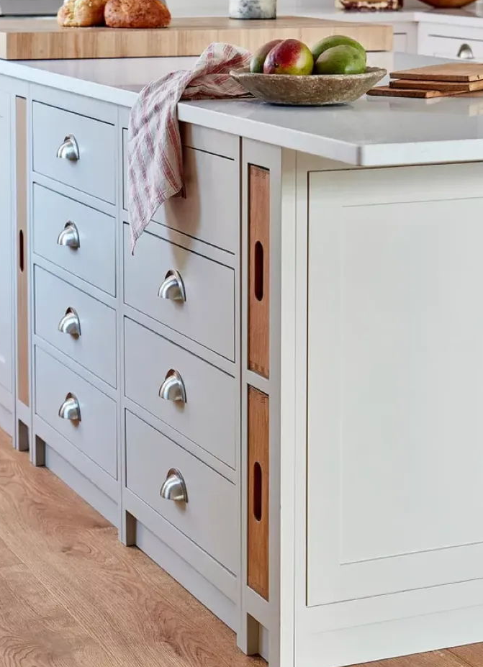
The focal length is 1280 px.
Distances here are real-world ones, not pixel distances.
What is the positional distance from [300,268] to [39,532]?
0.97 metres

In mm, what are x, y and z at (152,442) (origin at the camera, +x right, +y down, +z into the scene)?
(-156, 191, 2256)

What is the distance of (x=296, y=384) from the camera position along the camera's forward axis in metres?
1.80

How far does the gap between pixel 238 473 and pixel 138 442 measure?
43 centimetres

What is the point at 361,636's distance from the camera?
1.91 meters

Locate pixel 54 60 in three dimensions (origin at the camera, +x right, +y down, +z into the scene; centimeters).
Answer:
(-41, -60, 279)

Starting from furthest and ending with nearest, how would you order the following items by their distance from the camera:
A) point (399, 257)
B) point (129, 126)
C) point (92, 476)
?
point (92, 476)
point (129, 126)
point (399, 257)

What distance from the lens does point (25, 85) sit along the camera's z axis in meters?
2.74

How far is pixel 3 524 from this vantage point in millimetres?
2512

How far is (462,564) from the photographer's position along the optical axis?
194cm

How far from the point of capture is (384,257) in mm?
1815

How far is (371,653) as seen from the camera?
1.93 m

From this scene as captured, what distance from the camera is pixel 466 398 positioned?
1903 mm

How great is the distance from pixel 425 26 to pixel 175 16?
0.95 metres

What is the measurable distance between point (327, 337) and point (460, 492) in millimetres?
332

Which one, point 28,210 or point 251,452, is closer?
point 251,452

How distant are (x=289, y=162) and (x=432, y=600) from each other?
0.70 m

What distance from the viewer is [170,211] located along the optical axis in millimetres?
2108

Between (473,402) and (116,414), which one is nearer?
(473,402)

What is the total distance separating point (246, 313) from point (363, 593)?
0.45 metres

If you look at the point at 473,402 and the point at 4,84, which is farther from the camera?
the point at 4,84

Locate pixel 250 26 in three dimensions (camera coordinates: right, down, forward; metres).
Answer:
(0.02, -0.70, 2.91)

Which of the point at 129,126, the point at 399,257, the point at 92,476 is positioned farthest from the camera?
the point at 92,476
